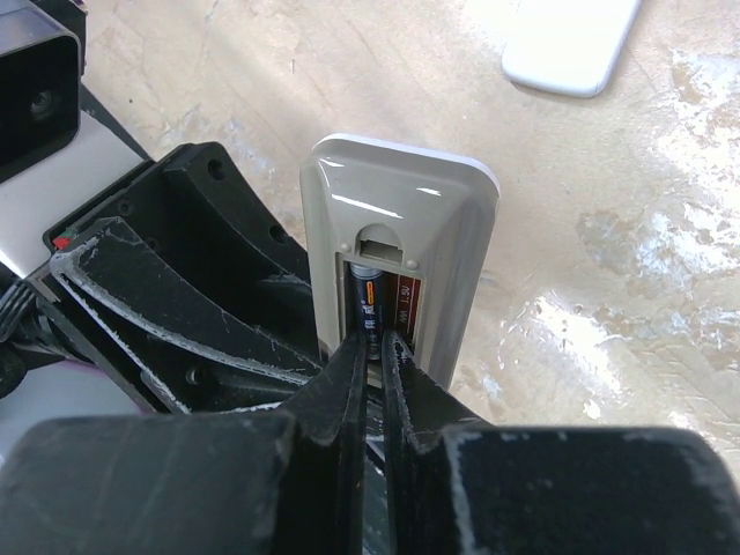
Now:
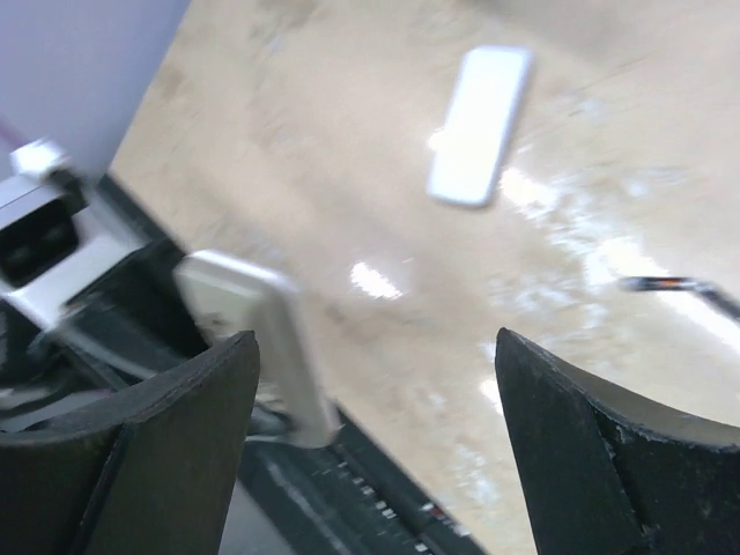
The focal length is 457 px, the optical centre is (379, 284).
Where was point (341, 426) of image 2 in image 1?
hidden
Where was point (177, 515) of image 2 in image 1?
on the gripper
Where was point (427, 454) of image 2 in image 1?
hidden
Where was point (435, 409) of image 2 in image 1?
[489, 398]
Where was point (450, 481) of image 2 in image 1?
hidden
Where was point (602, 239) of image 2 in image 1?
out of view
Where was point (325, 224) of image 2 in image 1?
[334, 121]
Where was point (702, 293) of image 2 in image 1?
out of view
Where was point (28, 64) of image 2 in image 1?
out of view
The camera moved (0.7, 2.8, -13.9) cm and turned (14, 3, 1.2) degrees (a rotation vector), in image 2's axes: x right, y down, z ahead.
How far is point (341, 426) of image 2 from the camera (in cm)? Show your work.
Match in image 1: hidden, so can't triangulate
Depth ≈ 44.6 cm
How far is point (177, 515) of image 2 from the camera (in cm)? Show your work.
Match in image 1: it moves with the camera, so can't triangulate
Depth ≈ 8.9 cm
